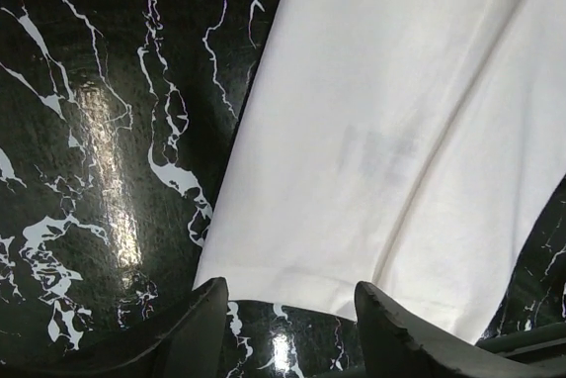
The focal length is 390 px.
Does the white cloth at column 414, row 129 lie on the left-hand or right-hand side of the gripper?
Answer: Going by the photo, right.
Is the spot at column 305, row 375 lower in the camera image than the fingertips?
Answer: Yes.
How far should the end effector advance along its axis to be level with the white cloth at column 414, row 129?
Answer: That'd be 0.132 meters.
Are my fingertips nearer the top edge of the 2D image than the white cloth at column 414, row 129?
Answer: No.
